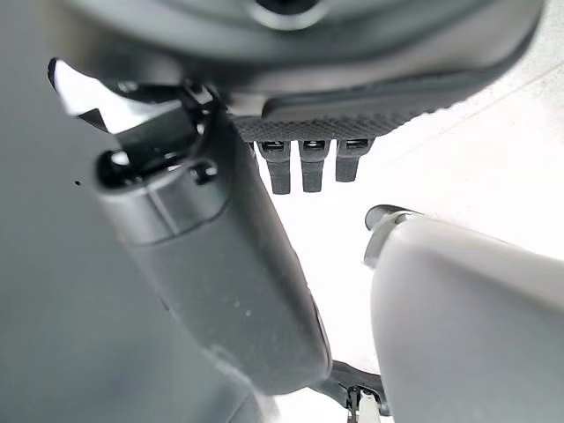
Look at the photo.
Distance of the spot at pixel column 269, row 365 from the lens, in mm? Tell me briefly. Answer: Roughly 82 millimeters from the viewpoint.
Distance of the spot at pixel column 185, row 235 from the lens, in mm? Tell me briefly. Answer: Roughly 55 millimeters from the viewpoint.
Distance of the spot at pixel column 545, row 278 from the lens, in mm? Tell me briefly. Answer: Roughly 161 millimeters from the viewpoint.
Distance of the spot at pixel column 117, row 83 from the lens, in mm? Tell me briefly. Answer: Roughly 49 millimeters from the viewpoint.
Distance of the spot at pixel column 534, row 303 from the lens, in mm? Tell me briefly. Answer: Roughly 148 millimeters from the viewpoint.
Distance of the spot at pixel column 292, row 280 from the lens, in mm? Tell me briefly. Answer: Roughly 75 millimeters from the viewpoint.
